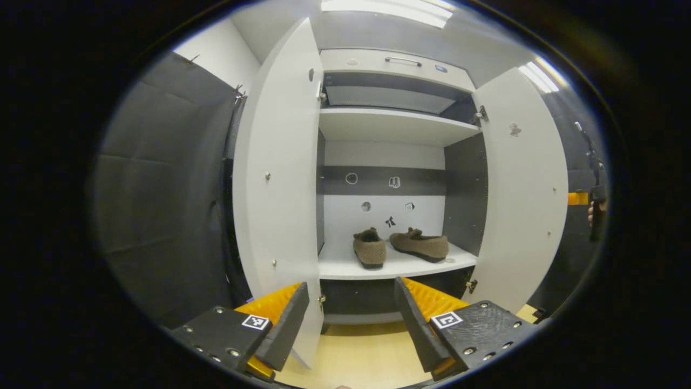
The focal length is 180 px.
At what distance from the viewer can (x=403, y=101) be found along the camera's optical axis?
0.56 metres

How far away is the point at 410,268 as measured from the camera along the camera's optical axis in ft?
1.39

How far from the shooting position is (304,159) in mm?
290

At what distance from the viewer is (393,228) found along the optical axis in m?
0.68

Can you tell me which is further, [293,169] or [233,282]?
[233,282]

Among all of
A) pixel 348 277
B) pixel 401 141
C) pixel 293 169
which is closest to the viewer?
pixel 293 169

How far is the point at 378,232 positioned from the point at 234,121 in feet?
4.03

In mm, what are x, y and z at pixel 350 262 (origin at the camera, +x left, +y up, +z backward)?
(-14, -227, -487)

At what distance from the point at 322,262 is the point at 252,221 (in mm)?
420

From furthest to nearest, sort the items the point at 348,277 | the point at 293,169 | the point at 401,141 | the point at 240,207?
1. the point at 401,141
2. the point at 348,277
3. the point at 293,169
4. the point at 240,207

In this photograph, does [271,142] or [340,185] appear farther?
[340,185]

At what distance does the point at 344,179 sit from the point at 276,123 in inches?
20.49

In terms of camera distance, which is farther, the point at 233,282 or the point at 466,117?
the point at 233,282

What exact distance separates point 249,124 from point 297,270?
0.24 metres

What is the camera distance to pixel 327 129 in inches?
20.25

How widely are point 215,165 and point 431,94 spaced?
121.5 cm

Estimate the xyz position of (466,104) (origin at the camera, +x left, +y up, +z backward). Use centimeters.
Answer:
(-40.6, 35.3, -39.2)

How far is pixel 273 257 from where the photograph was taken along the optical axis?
16.0cm

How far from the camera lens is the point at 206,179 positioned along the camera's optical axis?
777mm

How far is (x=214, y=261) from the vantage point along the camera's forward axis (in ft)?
2.43

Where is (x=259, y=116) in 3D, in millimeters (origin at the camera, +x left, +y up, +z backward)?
(75, 79, -122)

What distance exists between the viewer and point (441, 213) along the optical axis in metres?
0.66

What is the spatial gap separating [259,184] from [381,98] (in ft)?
2.06
